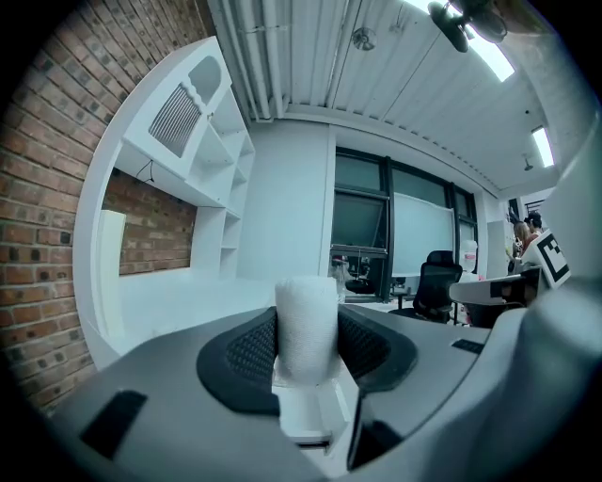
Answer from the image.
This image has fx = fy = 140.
Input: I need the actual distance from the spot at pixel (255, 261) to the spot at pixel (209, 183), not the on-screen one. (Unit: m)
Output: 0.80 meters
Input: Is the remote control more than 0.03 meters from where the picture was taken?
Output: I can't answer that: there isn't a remote control in the photo.
